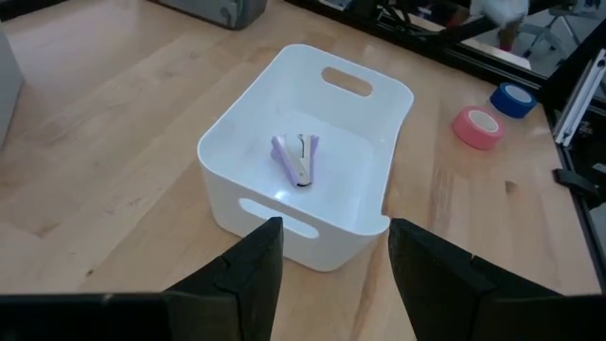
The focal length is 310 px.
> Tell me whether the blue tape roll has to head closer to the camera or farther from the camera to reach the small lilac stapler.
closer
> Would a finger opening of 9 cm be too small for the small lilac stapler?
Nope.
> Does the blue tape roll have to shift right or left so it's in the horizontal middle of the photo?
left
> Given a maximum jaw aperture of 4 cm, is the blue tape roll too wide to be grasped between the jaws?
Yep.
